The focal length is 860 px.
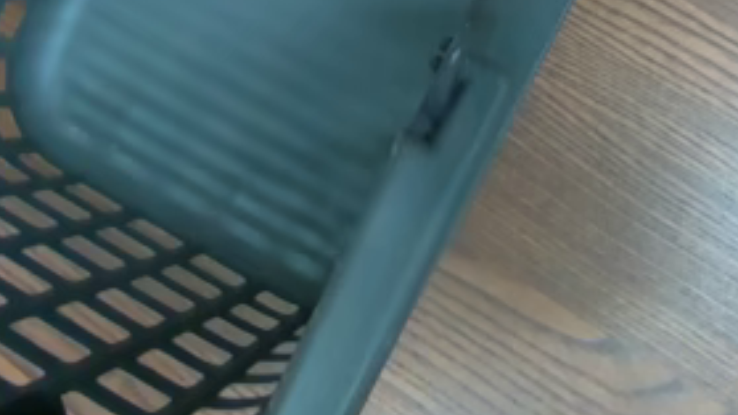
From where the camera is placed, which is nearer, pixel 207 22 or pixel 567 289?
pixel 567 289

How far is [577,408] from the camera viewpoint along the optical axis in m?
0.428

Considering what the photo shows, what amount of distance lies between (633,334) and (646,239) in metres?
0.048

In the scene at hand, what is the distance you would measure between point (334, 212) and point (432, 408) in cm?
11.2

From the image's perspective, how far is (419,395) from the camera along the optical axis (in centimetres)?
45.2

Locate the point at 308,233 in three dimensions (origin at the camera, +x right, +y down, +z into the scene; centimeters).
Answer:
(-2.9, 1.3, 45.9)

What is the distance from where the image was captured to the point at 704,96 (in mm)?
401

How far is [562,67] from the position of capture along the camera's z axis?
1.380 ft

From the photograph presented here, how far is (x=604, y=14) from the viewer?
0.413m

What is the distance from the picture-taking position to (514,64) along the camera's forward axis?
149mm

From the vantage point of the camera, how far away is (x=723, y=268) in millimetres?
403

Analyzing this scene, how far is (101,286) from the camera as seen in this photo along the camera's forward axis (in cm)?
36.9

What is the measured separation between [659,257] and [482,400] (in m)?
0.116

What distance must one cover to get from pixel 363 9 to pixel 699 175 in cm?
19.1

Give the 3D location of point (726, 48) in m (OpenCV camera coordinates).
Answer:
(0.175, -0.078, 0.397)

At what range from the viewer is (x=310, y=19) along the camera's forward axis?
1.489 ft

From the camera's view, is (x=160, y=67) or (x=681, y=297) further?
(x=160, y=67)

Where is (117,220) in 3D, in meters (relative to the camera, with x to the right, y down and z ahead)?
(-0.121, 0.005, 0.451)

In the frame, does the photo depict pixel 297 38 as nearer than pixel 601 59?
No

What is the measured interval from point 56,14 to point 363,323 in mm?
393

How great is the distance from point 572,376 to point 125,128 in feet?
0.886
